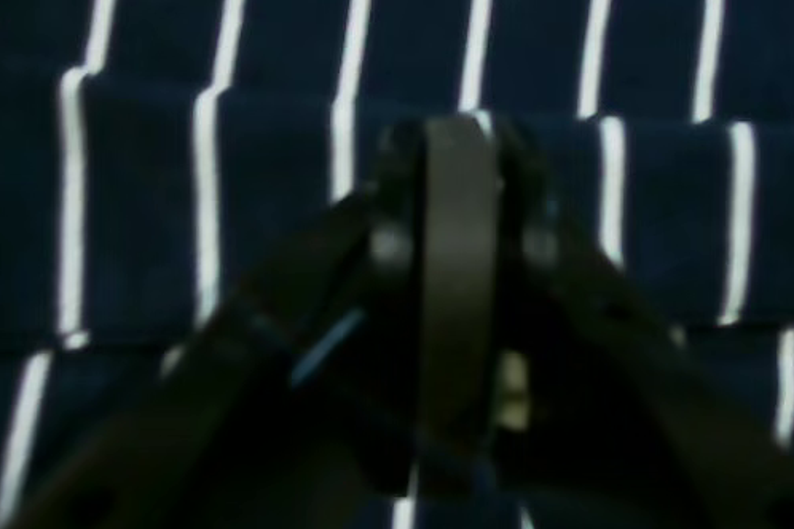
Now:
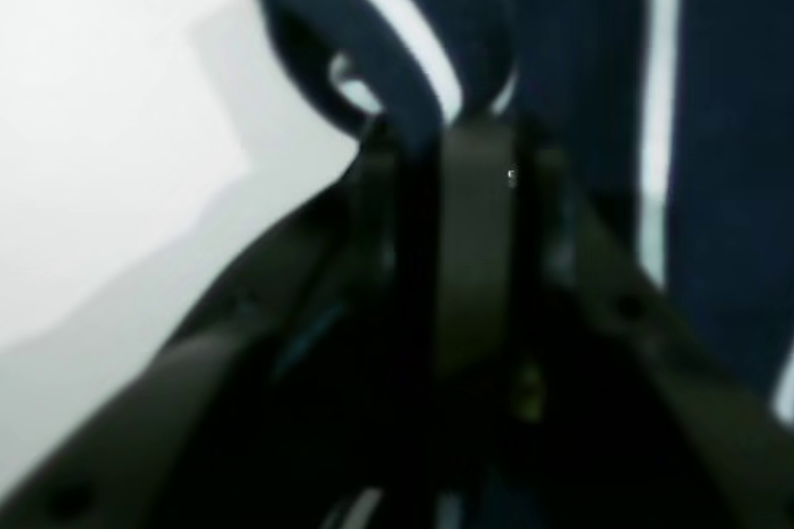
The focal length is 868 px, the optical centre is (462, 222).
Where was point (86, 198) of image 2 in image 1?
out of view
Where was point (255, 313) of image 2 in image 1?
on the gripper
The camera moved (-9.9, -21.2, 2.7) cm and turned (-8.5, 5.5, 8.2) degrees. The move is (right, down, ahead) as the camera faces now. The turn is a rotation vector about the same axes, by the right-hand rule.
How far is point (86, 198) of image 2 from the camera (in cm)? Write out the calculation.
Same point in image 1: out of view, so can't triangulate
Depth ≈ 17.1 cm
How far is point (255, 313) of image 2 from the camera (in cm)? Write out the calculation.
Same point in image 1: it moves with the camera, so can't triangulate
Depth ≈ 8.7 cm
